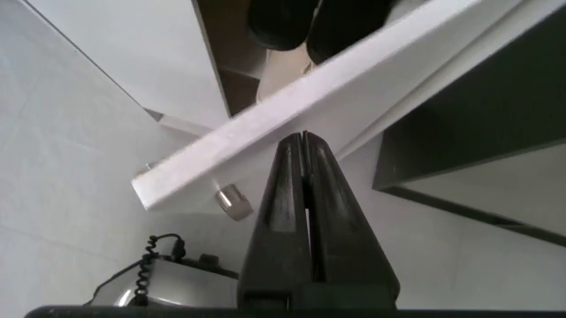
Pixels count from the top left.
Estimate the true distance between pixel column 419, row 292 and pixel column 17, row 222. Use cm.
Roughly 138.9 centimeters in a straight line.
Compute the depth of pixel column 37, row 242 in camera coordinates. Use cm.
It's about 94.7 centimeters away.
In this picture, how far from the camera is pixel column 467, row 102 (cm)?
Estimated at 56.9 centimeters.
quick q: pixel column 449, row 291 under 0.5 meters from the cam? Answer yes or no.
No
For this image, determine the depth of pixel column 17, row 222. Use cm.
94.9 centimeters or so.
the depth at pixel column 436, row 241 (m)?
1.031 meters, roughly.
